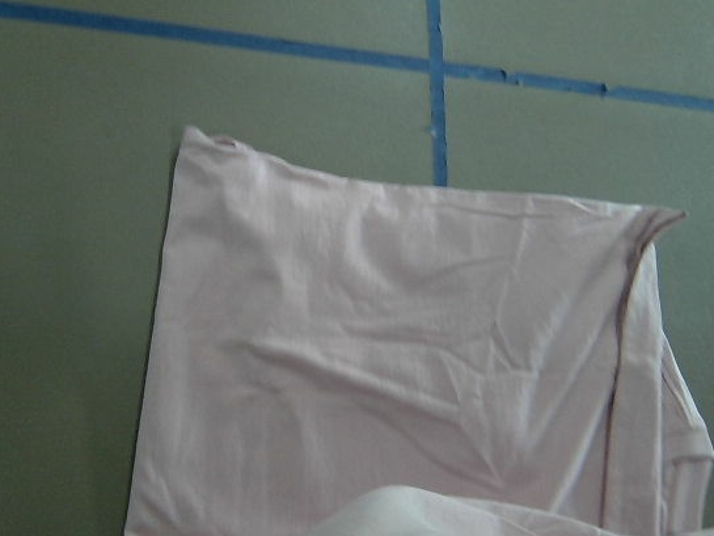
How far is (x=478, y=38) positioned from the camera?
0.418 m

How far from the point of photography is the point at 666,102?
0.451 m

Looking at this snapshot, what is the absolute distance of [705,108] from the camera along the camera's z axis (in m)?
0.459

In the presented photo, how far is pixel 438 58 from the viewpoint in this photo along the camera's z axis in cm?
40.5

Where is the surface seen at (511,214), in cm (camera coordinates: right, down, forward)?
(9.9, -3.4, 39.5)

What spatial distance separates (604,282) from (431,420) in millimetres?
150

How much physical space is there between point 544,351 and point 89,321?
266 millimetres

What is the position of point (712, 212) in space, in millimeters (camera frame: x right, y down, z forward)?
(251, -39, 440)

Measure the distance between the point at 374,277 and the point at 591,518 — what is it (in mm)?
196

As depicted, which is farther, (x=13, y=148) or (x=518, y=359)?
(x=518, y=359)

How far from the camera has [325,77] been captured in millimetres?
381

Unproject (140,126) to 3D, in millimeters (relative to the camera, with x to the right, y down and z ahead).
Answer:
(-122, -80, 343)

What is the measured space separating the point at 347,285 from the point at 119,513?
171mm

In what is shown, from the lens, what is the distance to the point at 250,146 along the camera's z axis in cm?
35.9

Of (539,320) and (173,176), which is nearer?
(173,176)

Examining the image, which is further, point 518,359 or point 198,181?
point 518,359

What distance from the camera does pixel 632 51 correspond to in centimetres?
45.2

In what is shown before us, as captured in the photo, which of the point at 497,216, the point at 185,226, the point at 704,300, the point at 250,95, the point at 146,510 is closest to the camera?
the point at 146,510

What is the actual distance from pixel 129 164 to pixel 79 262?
0.200 ft

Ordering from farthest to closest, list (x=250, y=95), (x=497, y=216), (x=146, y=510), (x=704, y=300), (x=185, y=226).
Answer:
(x=704, y=300), (x=497, y=216), (x=250, y=95), (x=185, y=226), (x=146, y=510)

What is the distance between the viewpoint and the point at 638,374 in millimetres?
396

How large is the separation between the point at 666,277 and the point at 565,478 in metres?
0.156

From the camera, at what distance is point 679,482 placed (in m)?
0.388
